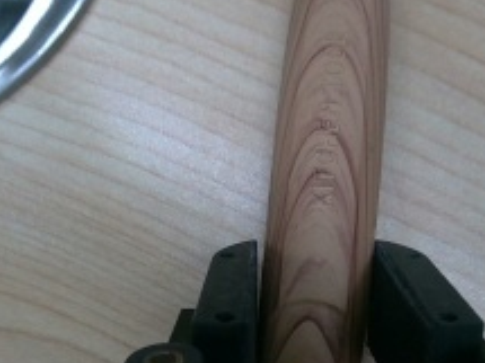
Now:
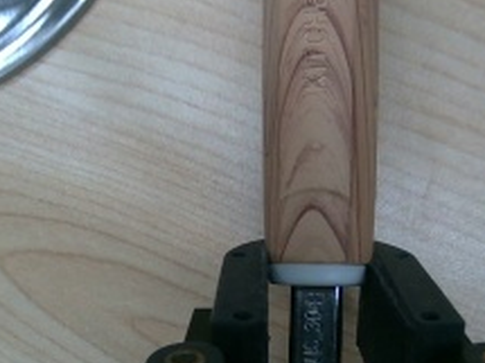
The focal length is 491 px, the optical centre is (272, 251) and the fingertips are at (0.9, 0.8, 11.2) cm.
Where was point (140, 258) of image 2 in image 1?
[87, 337]
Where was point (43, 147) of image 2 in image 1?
out of view
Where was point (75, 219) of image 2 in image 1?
[17, 291]
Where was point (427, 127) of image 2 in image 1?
[403, 212]
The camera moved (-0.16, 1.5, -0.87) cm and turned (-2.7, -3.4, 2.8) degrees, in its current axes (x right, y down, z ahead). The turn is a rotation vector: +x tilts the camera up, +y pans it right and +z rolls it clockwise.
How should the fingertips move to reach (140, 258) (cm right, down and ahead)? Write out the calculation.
Same point in image 1: (87, 337)
Lens distortion: small
Corrected for the turn = (87, 337) rotated by (2.7, 3.4, -2.8) degrees = (125, 320)
Disparity in y = 320 - 258 = 62 px
Pixels from centre = 320 - 251 = 69 px
Depth = (focal length * move down - pixels from centre * move ahead) / disparity = (491 * 1.5 - 69 * (-0.87)) / 62 = (736.5 - (-60.03)) / 62 = 796.53 / 62 = 12.8 cm
Right of the camera = (x - centre x) * depth / focal length = (140 - 272) * 12.8 / 491 = -3.4 cm
Down from the camera = (y - centre y) * depth / focal length = (258 - 251) * 12.8 / 491 = 0.2 cm
From the fingertips = (right, down, depth) - fingertips = (-3.4, 0.2, 12.8) - (0.9, 0.8, 11.2) = (-4.3, -0.6, 1.6) cm
Between the fingers? no
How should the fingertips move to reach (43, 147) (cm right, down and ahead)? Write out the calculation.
Same point in image 1: out of view, so can't triangulate
Estimated depth ≈ 12.8 cm
Right of the camera = (x - centre x) * depth / focal length = (43 - 272) * 12.8 / 491 = -6.0 cm
Down from the camera = (y - centre y) * depth / focal length = (147 - 251) * 12.8 / 491 = -2.7 cm
From the fingertips = (right, down, depth) - fingertips = (-6.0, -2.7, 12.8) - (0.9, 0.8, 11.2) = (-6.9, -3.5, 1.6) cm
Between the fingers? no
